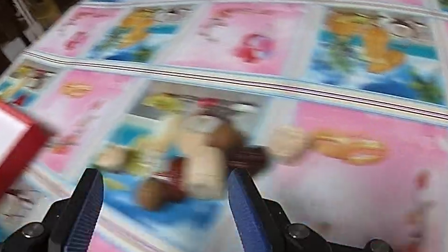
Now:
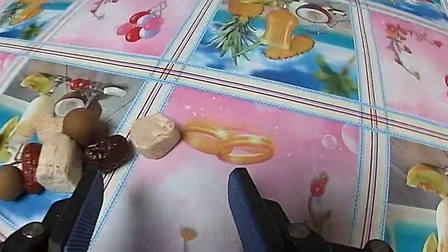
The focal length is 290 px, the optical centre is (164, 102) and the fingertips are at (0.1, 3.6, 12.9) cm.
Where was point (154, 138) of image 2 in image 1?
[290, 147]
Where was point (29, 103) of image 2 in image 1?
[158, 121]
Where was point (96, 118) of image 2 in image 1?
[234, 132]
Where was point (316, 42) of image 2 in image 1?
[406, 55]
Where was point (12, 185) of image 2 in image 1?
[154, 196]
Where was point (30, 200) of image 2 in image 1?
[174, 208]
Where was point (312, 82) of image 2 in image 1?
[408, 92]
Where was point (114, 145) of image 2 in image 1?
[257, 154]
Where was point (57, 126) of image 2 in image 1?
[199, 141]
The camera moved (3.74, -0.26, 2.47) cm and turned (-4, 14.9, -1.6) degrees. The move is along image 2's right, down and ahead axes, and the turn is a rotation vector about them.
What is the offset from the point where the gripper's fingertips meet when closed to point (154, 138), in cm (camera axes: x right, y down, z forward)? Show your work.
In image 1: (290, 147)
Lens distortion: too large to triangulate
Estimated depth ≈ 15.0 cm
Right of the camera = (x − centre x) × depth / focal length = (154 − 164) × 15.0 / 290 = -0.5 cm
Down from the camera = (y − centre y) × depth / focal length = (138 − 102) × 15.0 / 290 = 1.9 cm
Offset = (right, down, depth) − fingertips = (-0.5, 1.9, 15.0) − (0.1, 3.6, 12.9) = (-0.6, -1.7, 2.1) cm
Would closing now pinch that exact spot? no
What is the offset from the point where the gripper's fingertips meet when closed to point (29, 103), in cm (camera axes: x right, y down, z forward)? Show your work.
In image 1: (158, 121)
Lens distortion: too large to triangulate
Estimated depth ≈ 20.7 cm
Right of the camera ≈ -10.4 cm
Down from the camera ≈ 0.1 cm
Offset = (right, down, depth) − fingertips = (-10.4, 0.1, 20.7) − (0.1, 3.6, 12.9) = (-10.5, -3.5, 7.8) cm
Would closing now pinch that exact spot? no
